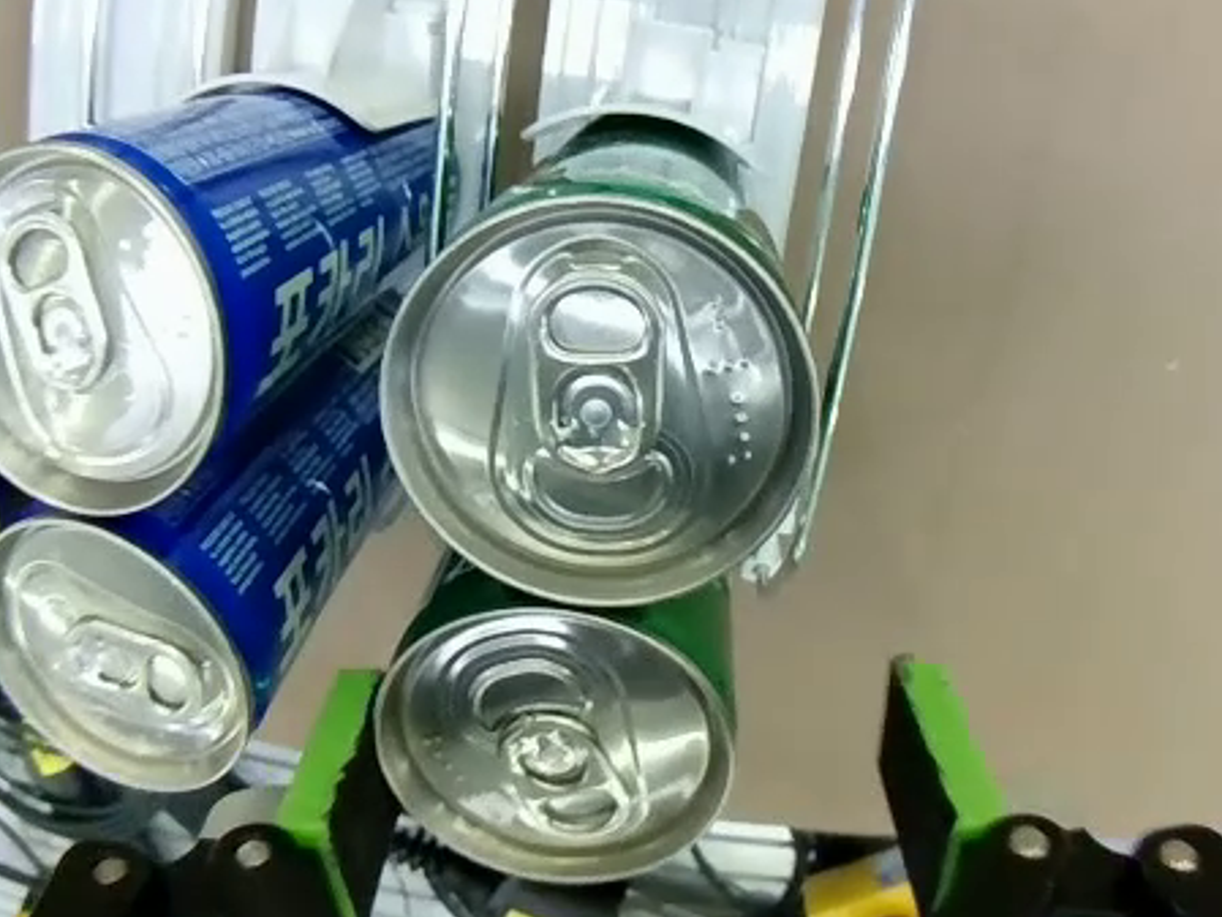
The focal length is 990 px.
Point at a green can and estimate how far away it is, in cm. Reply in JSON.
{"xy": [559, 741], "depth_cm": 13.0}
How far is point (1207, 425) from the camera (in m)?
0.26
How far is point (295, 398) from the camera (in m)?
0.17
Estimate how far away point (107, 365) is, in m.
0.11
